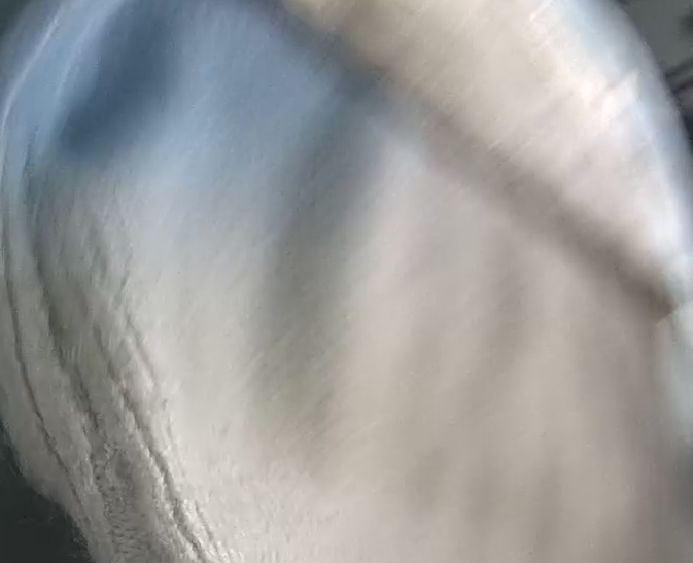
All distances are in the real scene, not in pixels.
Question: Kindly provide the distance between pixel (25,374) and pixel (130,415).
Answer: Around 1.9 centimeters.

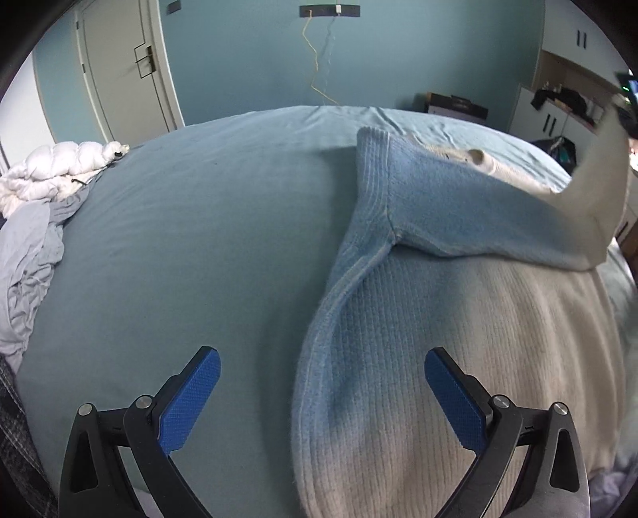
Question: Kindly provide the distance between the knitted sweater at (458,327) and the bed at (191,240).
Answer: Around 32.9 centimeters.

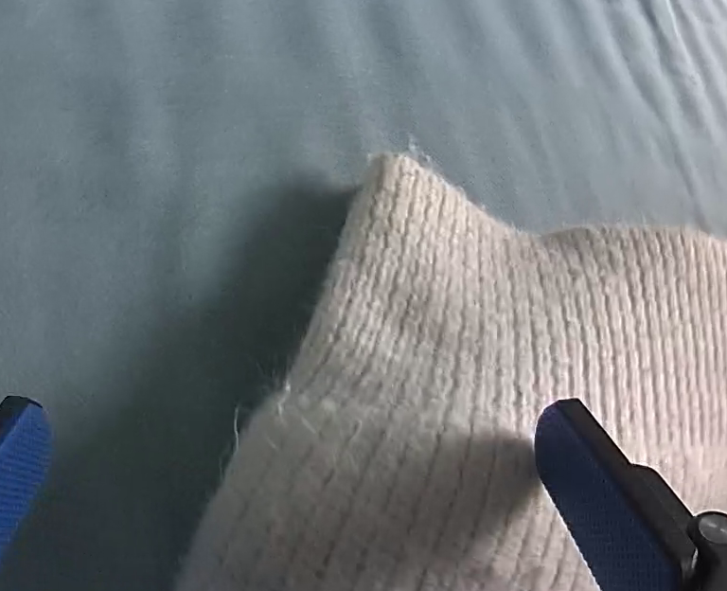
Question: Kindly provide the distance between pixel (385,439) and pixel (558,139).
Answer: Around 13.0 centimeters.

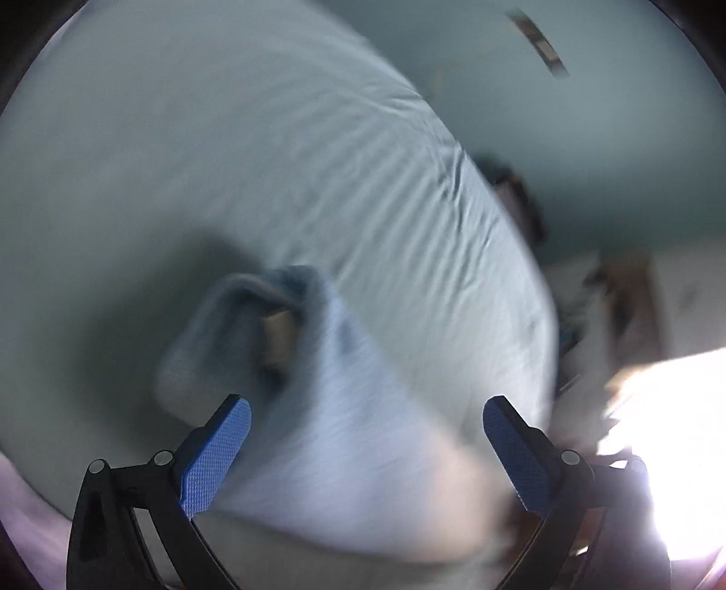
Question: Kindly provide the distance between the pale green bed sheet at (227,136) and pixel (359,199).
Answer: Around 16.7 centimeters.

